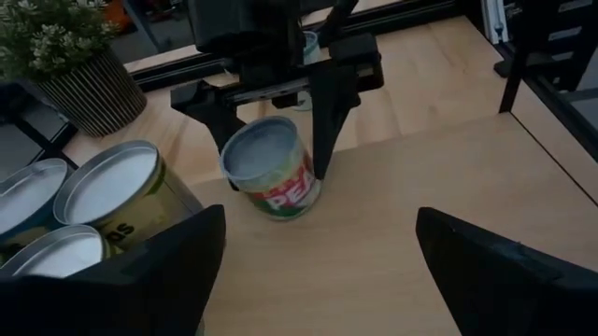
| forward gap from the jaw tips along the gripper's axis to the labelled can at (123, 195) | 0.066 metres |
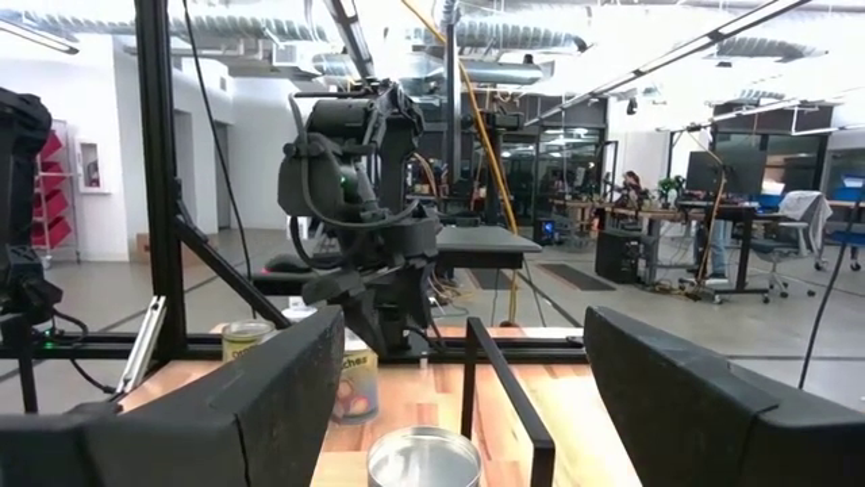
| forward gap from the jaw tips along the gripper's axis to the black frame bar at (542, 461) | 0.064 metres |
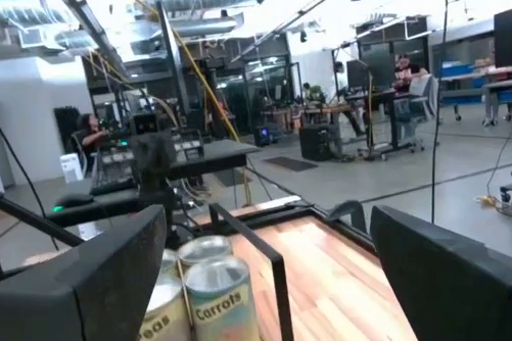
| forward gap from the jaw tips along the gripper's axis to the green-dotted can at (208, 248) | 0.240 metres |
